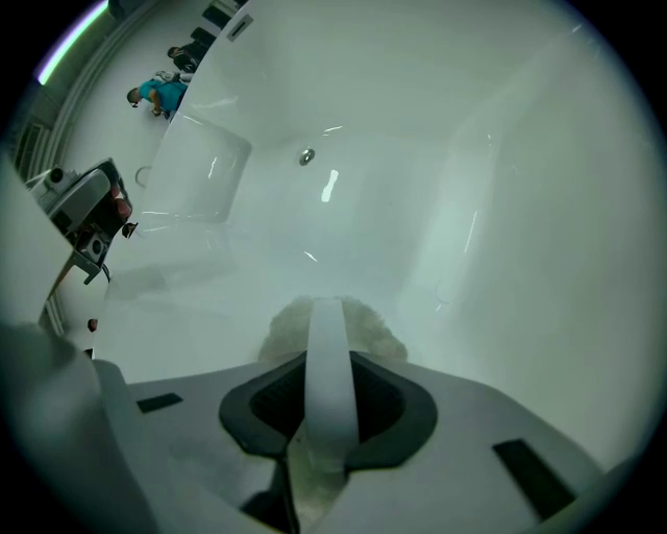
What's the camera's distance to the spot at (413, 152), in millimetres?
Roughly 308 millimetres from the viewpoint.

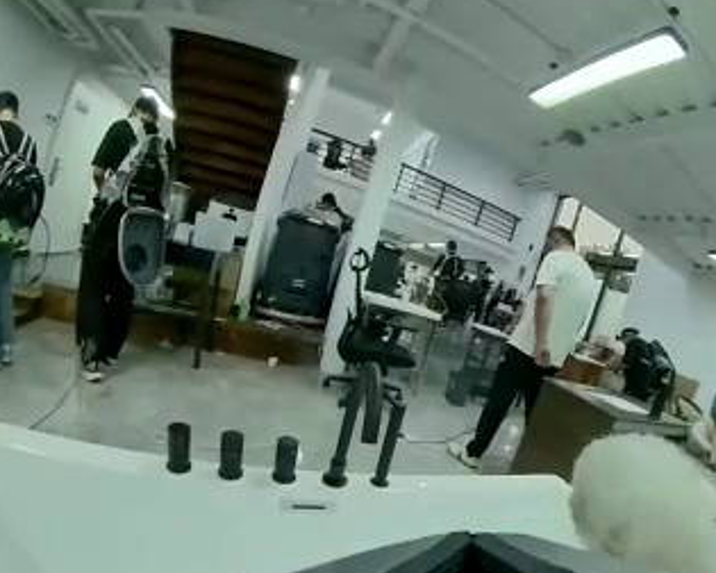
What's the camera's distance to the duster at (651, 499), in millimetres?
Roughly 121 millimetres from the viewpoint.

